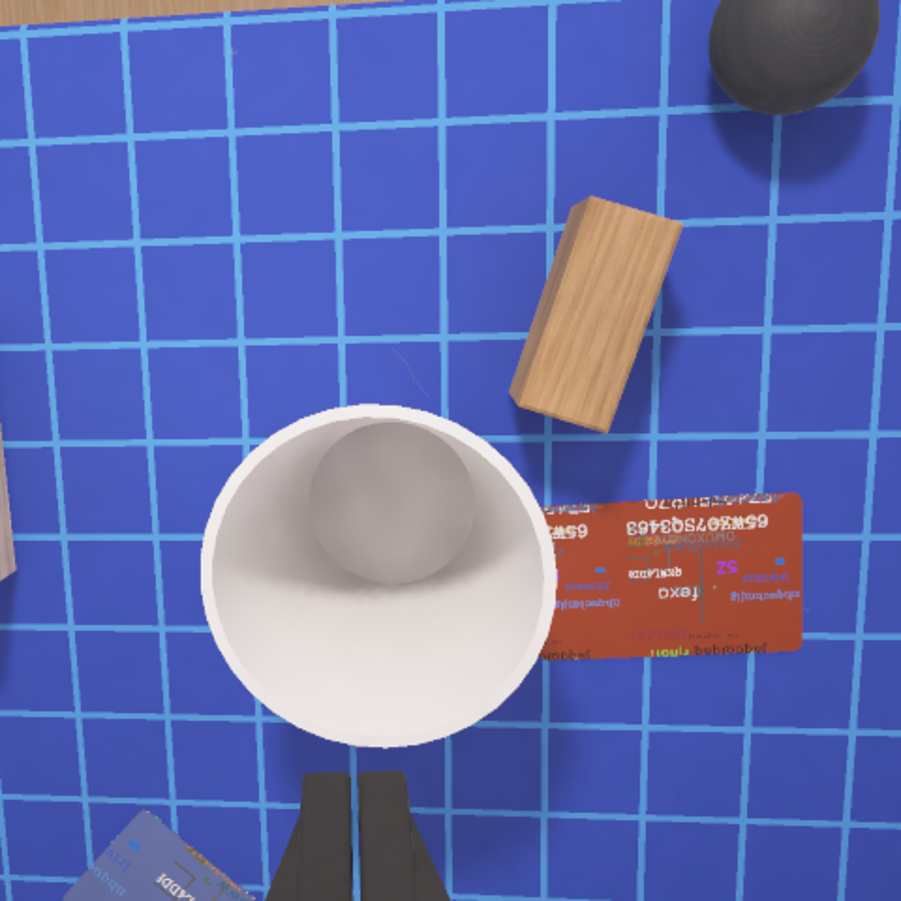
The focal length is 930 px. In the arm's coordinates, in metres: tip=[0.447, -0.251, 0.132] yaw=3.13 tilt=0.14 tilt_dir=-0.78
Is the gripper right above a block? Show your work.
Block: pixel (594, 312)
Spot straight below the gripper: (399, 533)
Gap right in the image ≈ 0.056 m
Gap up in the image ≈ 0.074 m
Image right, in the arm's axes = (cos(yaw), sin(yaw)) = (cos(3.13), sin(3.13)) = (-1.000, 0.012)
Image up, in the arm's axes = (-sin(yaw), cos(yaw)) = (-0.012, -1.000)
Move = gap right × image right + gap up × image up = 0.056 × (-1.000, 0.012) + 0.074 × (-0.012, -1.000) = (-0.057, -0.073) m
Goal = tip + move = (0.447, -0.251) + (-0.057, -0.073) = (0.390, -0.324) m
Length of the move = √((-0.057)² + (-0.073)²) = 0.093 m
Lined up (within 0.02 m)? 0.093 ≥ 0.02, so no
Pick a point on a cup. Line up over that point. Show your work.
Cup: pixel (378, 575)
Spot straight below the gripper: (399, 533)
Gap right in the image ≈ -0.008 m
Gap up in the image ≈ -0.014 m
Image right, in the arm's axes = (cos(yaw), sin(yaw)) = (cos(3.13), sin(3.13)) = (-1.000, 0.012)
Image up, in the arm's axes = (-sin(yaw), cos(yaw)) = (-0.012, -1.000)
Move = gap right × image right + gap up × image up = -0.008 × (-1.000, 0.012) + (-0.014) × (-0.012, -1.000) = (0.008, 0.014) m
Goal = tip + move = (0.447, -0.251) + (0.008, 0.014) = (0.455, -0.237) m
Length of the move = √(0.008² + 0.014²) = 0.016 m
Lined up before moving (within 0.02 m)? 0.016 < 0.02, so yes
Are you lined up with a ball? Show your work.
Ball: pixel (791, 51)
Spot straight below the gripper: (399, 533)
Gap right in the image ≈ 0.104 m
Gap up in the image ≈ 0.140 m
Image right, in the arm's axes = (cos(yaw), sin(yaw)) = (cos(3.13), sin(3.13)) = (-1.000, 0.012)
Image up, in the arm's axes = (-sin(yaw), cos(yaw)) = (-0.012, -1.000)
Move = gap right × image right + gap up × image up = 0.104 × (-1.000, 0.012) + 0.140 × (-0.012, -1.000) = (-0.106, -0.139) m
Goal = tip + move = (0.447, -0.251) + (-0.106, -0.139) = (0.341, -0.390) m
Length of the move = √((-0.106)² + (-0.139)²) = 0.175 m
Lined up (within 0.02 m)? 0.175 ≥ 0.02, so no
